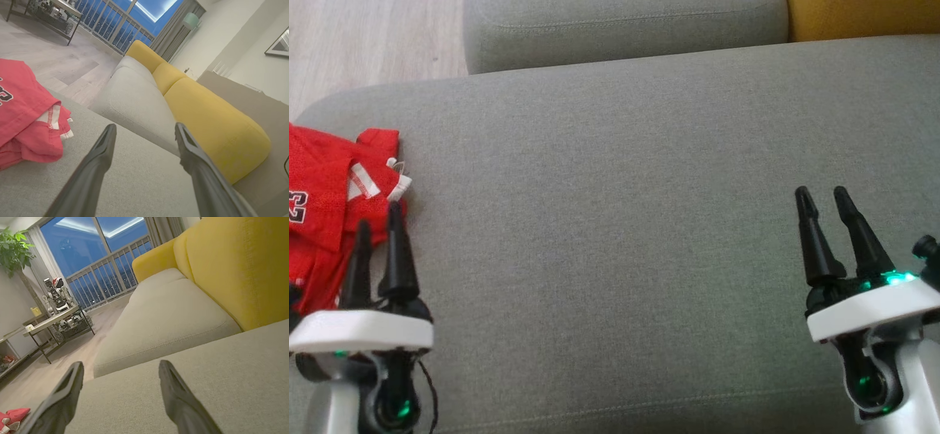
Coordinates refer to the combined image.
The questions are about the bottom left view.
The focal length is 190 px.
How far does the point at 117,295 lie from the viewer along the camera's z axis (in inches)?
164.29

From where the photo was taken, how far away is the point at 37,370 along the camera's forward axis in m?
2.086

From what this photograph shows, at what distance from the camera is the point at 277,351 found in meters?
0.348

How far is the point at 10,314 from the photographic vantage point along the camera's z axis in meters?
2.888

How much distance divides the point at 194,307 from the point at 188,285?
49.1cm

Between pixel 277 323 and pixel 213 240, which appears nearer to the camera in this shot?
pixel 277 323

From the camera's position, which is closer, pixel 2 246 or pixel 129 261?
pixel 2 246

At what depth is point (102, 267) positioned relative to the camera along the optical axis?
4.004 metres

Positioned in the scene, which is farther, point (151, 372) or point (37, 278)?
point (37, 278)

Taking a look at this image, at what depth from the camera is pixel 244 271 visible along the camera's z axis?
560mm

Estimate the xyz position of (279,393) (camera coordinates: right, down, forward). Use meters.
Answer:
(0.181, 0.091, 0.266)

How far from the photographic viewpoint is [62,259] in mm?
4009

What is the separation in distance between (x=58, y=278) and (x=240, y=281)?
3.567 metres

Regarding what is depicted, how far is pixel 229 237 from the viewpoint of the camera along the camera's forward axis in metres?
0.582

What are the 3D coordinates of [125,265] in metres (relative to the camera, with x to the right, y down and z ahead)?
(-0.395, -1.200, 3.966)

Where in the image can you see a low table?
[57,323]

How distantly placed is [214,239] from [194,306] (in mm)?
242

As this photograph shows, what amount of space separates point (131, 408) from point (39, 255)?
14.357 ft
